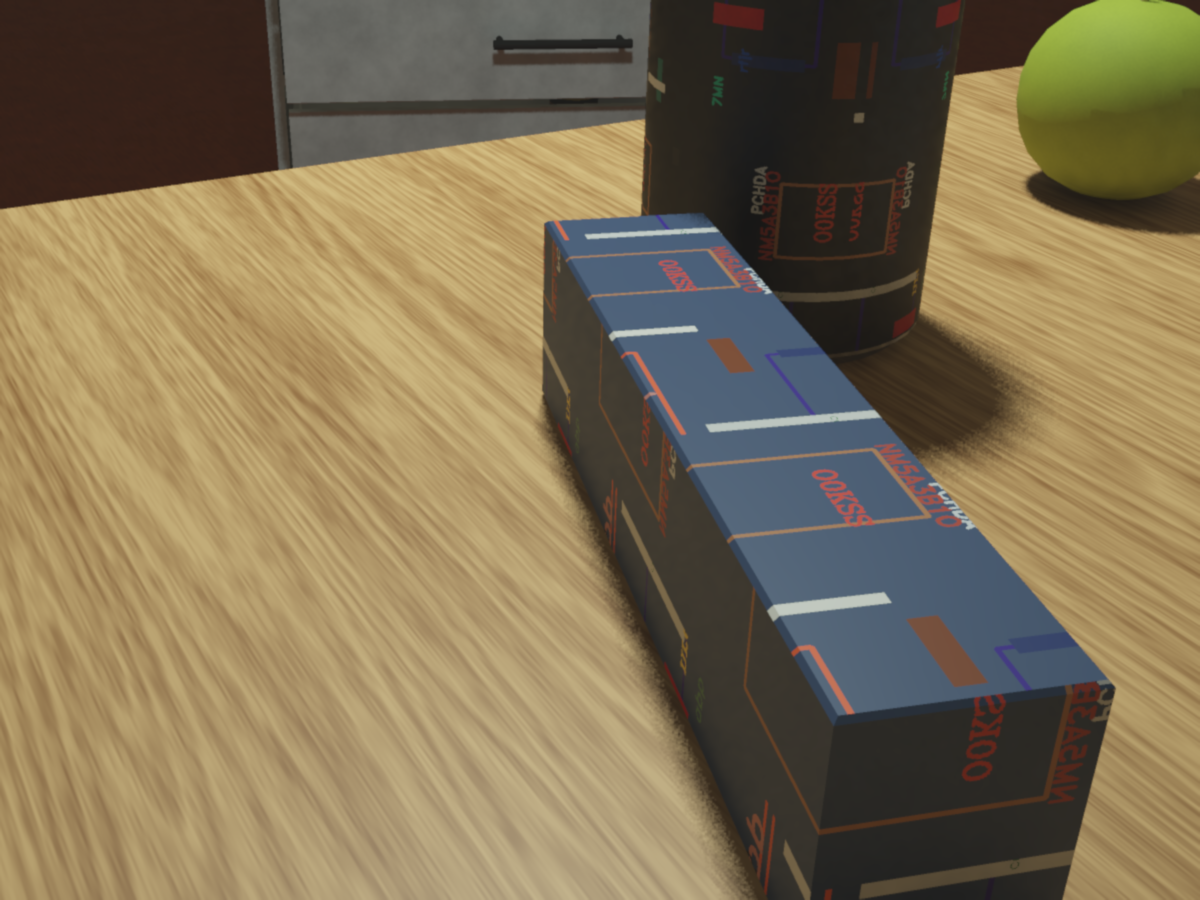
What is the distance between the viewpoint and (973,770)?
178 millimetres

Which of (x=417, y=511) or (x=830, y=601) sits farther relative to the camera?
(x=417, y=511)

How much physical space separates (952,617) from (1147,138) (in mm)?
303

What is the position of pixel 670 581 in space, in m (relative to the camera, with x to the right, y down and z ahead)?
(0.012, 0.022, 0.236)

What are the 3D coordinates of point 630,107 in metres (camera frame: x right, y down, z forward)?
(0.038, -0.430, 1.801)

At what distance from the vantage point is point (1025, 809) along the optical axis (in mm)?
183

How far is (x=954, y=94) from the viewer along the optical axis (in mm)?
588

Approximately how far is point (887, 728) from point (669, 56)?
0.205 metres

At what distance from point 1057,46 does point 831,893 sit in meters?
0.345

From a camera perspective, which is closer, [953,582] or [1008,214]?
[953,582]

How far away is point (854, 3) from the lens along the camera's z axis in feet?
1.011

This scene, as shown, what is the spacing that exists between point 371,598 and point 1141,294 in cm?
24.9

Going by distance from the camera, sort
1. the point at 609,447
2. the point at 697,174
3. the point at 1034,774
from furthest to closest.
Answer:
the point at 697,174
the point at 609,447
the point at 1034,774

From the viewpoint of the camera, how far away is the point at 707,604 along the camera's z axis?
216 millimetres

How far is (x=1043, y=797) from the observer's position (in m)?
0.183

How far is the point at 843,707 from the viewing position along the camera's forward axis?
170 millimetres

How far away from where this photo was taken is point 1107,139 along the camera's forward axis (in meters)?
0.442
